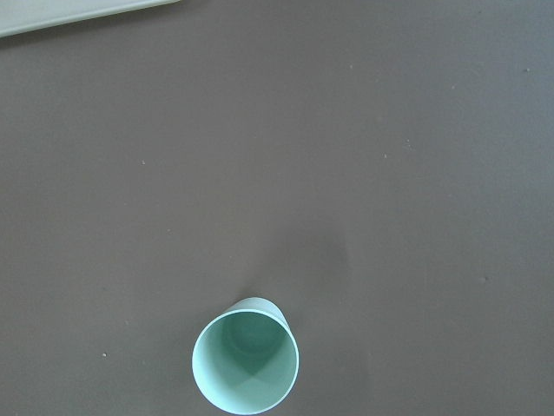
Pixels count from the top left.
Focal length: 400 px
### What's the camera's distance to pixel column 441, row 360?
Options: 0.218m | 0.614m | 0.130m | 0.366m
0.366m

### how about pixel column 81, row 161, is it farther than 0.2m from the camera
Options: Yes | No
Yes

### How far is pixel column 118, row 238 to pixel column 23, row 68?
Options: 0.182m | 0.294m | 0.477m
0.182m

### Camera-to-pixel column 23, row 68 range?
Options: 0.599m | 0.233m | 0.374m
0.374m

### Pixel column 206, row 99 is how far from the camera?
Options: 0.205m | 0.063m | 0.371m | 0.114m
0.371m

